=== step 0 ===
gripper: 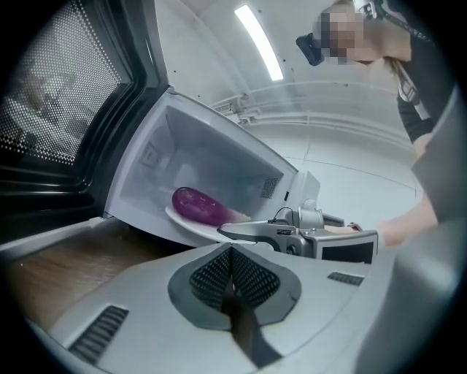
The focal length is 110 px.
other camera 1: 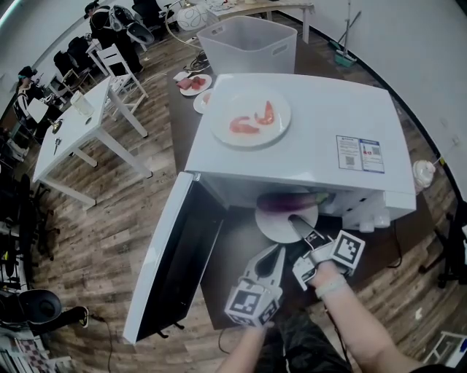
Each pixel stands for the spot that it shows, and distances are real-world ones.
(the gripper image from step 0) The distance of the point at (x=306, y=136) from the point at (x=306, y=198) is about 2.47 m.
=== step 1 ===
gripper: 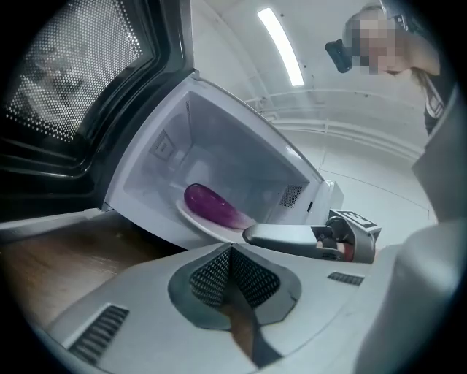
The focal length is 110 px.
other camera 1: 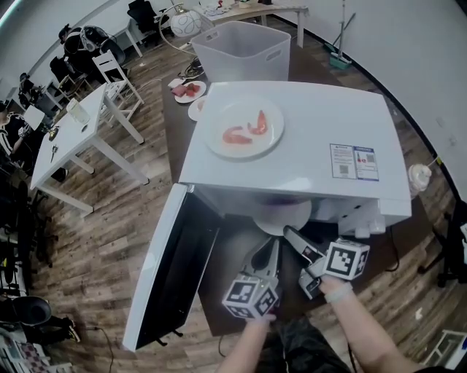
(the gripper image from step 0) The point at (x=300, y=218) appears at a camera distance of 0.13 m.
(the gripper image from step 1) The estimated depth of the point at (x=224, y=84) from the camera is 2.27 m.
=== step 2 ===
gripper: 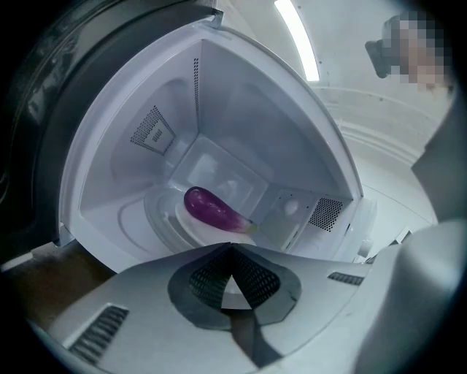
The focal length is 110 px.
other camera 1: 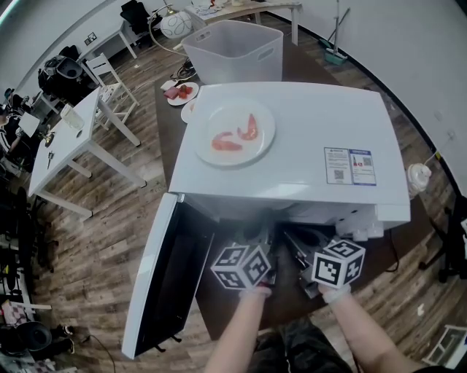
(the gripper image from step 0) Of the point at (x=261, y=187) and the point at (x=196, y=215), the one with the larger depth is the point at (x=261, y=187).
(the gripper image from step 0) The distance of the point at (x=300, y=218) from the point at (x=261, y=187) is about 0.18 m.
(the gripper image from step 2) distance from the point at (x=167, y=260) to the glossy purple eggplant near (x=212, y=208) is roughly 0.09 m
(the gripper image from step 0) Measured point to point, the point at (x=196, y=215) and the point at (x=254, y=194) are 0.19 m apart.
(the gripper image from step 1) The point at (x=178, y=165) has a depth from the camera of 0.35 m.
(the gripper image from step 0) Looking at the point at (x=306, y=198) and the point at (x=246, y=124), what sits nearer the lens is the point at (x=306, y=198).
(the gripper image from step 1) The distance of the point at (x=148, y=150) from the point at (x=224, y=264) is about 0.17 m.
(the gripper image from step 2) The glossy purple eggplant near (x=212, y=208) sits 0.15 m from the camera.
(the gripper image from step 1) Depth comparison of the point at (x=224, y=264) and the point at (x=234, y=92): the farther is the point at (x=234, y=92).
